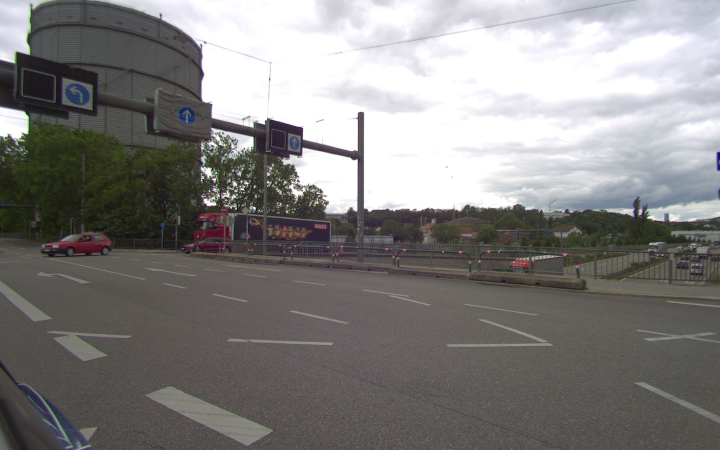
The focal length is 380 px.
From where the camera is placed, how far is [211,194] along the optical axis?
156 feet

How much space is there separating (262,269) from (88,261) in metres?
12.8

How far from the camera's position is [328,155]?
18.5 metres

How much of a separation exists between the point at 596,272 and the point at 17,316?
51.1 feet

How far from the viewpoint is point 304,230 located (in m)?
44.7

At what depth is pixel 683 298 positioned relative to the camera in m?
9.80

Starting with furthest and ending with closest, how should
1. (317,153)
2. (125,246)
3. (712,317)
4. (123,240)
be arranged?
(125,246)
(123,240)
(317,153)
(712,317)

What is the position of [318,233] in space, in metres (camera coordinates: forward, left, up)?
(46.28, 5.12, -1.04)

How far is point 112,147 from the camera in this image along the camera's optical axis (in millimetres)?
50932

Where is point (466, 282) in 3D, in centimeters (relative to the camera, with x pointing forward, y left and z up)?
(1274, -354, -185)

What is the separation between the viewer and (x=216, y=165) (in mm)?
47637

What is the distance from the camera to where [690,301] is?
9.43 m

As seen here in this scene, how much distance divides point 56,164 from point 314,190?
3039 centimetres

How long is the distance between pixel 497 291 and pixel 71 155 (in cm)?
5274

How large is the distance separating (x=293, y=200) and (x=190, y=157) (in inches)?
520

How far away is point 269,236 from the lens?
41.1 meters

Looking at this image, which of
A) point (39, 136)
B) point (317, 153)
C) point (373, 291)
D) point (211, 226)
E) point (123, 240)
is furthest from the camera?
point (39, 136)

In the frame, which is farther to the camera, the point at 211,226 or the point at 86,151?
the point at 86,151

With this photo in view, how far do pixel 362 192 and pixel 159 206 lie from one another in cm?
3426

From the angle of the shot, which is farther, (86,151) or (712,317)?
(86,151)

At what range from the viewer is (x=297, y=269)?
18.5 m

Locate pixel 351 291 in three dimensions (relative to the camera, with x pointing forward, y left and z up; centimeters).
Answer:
(1120, 25, -189)

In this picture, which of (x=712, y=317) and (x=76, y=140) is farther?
(x=76, y=140)
